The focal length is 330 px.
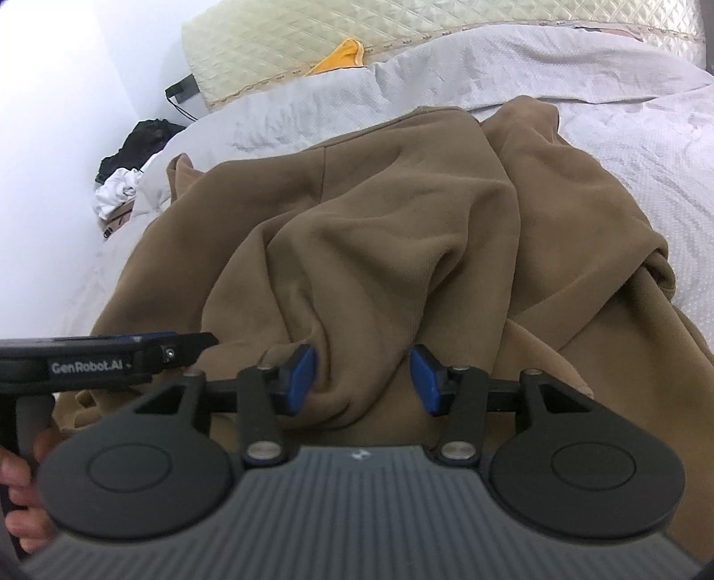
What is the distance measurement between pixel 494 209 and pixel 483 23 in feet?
2.965

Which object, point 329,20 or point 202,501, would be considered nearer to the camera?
point 202,501

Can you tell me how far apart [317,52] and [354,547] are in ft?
3.587

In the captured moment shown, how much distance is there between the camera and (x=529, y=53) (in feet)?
1.565

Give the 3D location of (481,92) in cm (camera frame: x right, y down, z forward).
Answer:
(22.4, -35.4, 52.8)

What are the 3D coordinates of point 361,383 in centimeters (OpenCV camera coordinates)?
(-0.1, 4.3, 13.1)

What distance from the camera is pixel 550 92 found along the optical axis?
18.87 inches

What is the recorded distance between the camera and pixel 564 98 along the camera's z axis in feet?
1.540

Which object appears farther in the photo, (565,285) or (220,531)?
(565,285)

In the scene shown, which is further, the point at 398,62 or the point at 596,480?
the point at 398,62

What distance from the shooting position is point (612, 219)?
17.6cm

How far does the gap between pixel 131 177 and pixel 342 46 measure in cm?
79.7

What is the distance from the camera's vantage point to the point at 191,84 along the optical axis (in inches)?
39.18

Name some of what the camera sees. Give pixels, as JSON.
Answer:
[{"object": "hoodie", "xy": [379, 222]}]

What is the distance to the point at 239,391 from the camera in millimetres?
80

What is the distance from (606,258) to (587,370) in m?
0.069

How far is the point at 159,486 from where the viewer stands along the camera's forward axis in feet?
0.139

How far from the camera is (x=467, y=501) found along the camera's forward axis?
44mm
